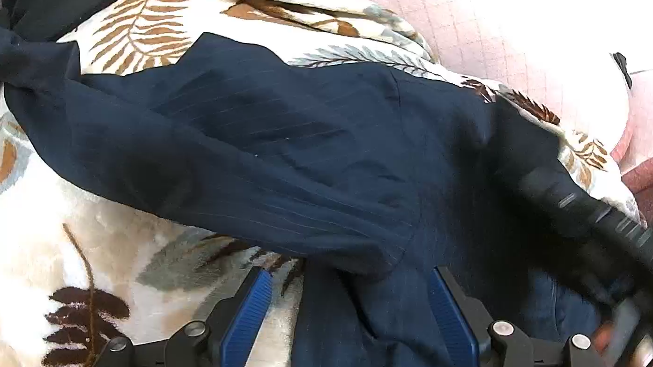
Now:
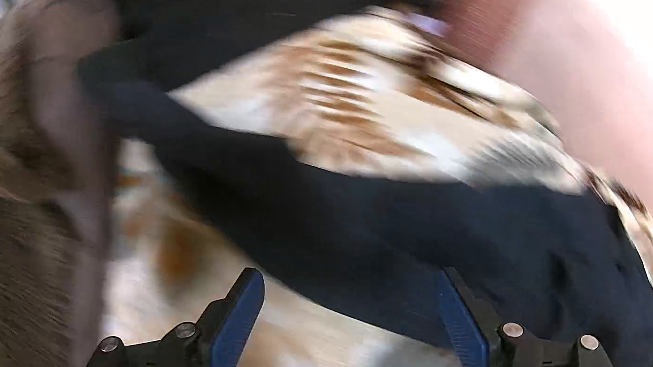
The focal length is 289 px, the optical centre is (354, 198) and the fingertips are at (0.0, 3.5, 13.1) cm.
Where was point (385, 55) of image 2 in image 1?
out of view
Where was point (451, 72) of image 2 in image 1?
out of view
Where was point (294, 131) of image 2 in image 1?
[108, 57]
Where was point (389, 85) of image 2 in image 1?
[205, 10]
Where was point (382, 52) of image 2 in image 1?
out of view
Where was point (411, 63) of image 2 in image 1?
out of view
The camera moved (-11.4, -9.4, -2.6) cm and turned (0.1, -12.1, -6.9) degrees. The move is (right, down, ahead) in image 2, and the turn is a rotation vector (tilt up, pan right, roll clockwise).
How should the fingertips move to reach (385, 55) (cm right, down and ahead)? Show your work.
Match in image 1: out of view, so can't triangulate
Depth by eye ≈ 27.3 cm
Right of the camera ≈ 3.2 cm
Down from the camera ≈ -14.9 cm
From the fingertips = (right, down, depth) − fingertips = (3.2, -14.9, 27.3) − (0.0, 3.5, 13.1) = (3.2, -18.4, 14.2) cm
Between the fingers? no
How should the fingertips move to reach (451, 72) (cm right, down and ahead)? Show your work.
Match in image 1: out of view, so can't triangulate
Depth by eye ≈ 28.6 cm
Right of the camera ≈ 10.8 cm
Down from the camera ≈ -13.9 cm
From the fingertips = (right, down, depth) − fingertips = (10.8, -13.9, 28.6) − (0.0, 3.5, 13.1) = (10.8, -17.4, 15.5) cm
Between the fingers? no
